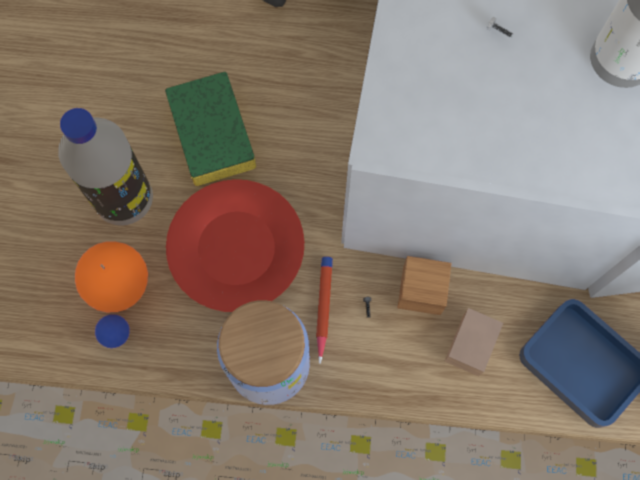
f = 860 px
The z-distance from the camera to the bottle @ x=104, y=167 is 0.812 metres.
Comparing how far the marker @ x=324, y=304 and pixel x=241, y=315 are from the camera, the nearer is pixel x=241, y=315.
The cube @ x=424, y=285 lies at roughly 0.881 metres from the camera.
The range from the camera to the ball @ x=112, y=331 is 0.878 metres.
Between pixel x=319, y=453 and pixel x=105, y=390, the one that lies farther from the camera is pixel x=319, y=453.
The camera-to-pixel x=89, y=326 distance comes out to 0.915 metres.
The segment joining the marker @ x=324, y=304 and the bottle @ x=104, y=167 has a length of 0.267 metres.
